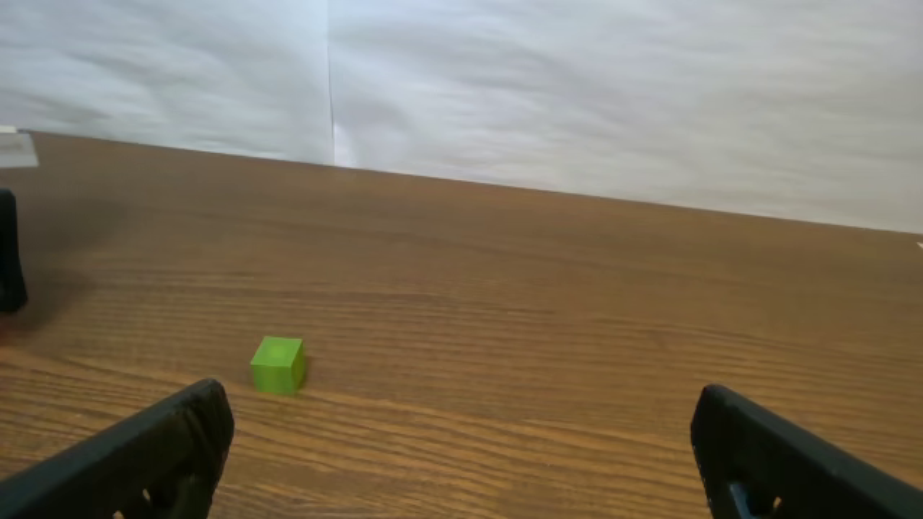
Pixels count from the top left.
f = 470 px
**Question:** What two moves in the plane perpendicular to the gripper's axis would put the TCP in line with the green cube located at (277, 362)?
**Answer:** left by 12.2cm, down by 12.8cm

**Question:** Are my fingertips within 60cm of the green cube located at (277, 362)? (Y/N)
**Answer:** Y

